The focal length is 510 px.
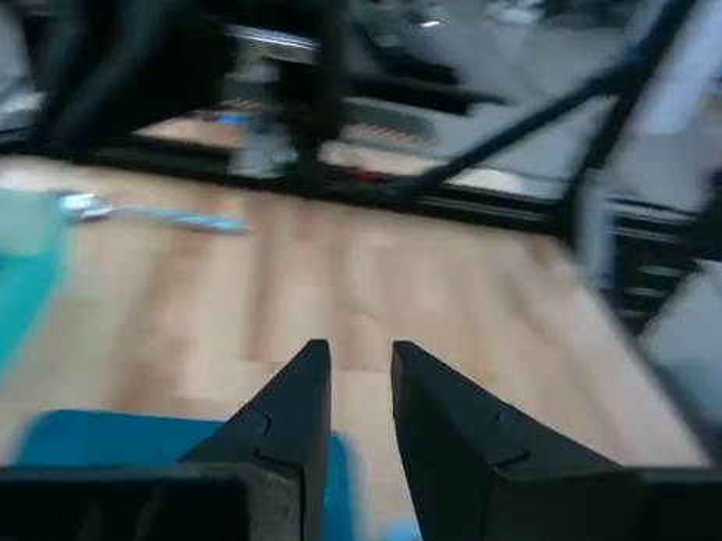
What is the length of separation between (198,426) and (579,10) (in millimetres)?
6415

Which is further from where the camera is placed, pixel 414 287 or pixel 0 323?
pixel 414 287

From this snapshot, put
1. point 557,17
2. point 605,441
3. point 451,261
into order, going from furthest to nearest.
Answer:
point 557,17, point 451,261, point 605,441

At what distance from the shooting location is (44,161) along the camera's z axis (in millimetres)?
566

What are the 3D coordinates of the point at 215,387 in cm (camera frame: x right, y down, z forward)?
(-11.4, 9.2, 38.7)

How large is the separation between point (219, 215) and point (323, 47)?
1.297ft

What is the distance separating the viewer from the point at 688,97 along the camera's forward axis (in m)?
3.96

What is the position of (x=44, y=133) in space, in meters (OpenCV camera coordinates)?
(-0.130, -0.057, 0.196)

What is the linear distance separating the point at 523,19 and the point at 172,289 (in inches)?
239.71

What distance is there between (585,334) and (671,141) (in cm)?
431.8

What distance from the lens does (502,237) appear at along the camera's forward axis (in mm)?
685

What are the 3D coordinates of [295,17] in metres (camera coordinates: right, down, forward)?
(-0.027, -0.104, 0.206)

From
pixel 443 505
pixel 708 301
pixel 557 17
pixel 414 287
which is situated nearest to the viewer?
pixel 443 505

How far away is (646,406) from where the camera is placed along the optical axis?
49.3 centimetres

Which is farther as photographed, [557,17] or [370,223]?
[557,17]

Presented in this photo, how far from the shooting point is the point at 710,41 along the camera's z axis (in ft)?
12.20

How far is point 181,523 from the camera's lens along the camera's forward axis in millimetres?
35

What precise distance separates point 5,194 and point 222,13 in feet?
1.09

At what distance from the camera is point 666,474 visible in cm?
3.7

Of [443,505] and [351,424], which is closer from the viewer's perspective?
[443,505]

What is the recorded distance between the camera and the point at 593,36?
215.34 inches

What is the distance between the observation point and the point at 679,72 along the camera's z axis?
151.28 inches

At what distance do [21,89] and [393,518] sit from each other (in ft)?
9.90
